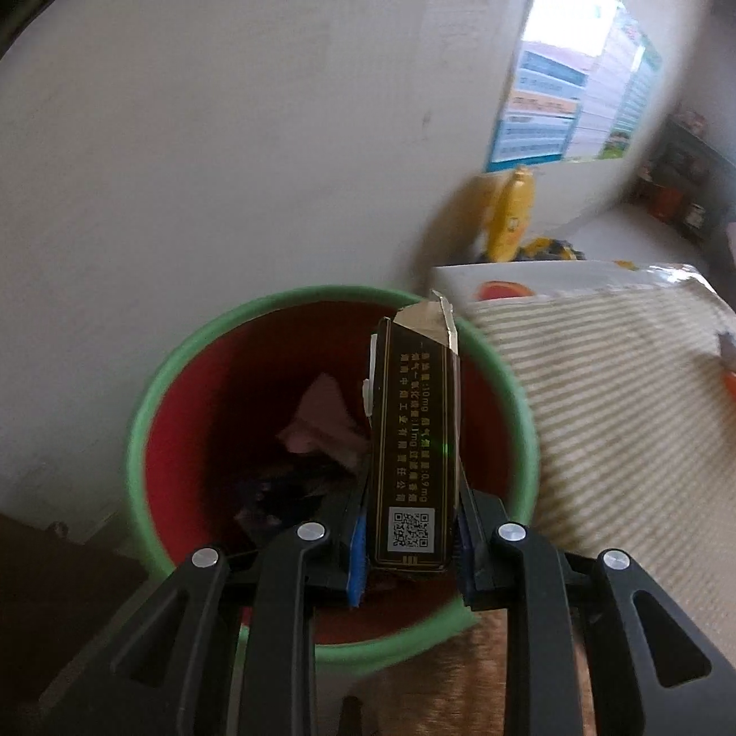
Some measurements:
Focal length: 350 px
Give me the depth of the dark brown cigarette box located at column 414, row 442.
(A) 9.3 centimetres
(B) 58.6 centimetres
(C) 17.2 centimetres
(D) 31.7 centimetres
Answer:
(A) 9.3 centimetres
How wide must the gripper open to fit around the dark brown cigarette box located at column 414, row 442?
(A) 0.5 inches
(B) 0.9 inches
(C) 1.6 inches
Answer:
(B) 0.9 inches
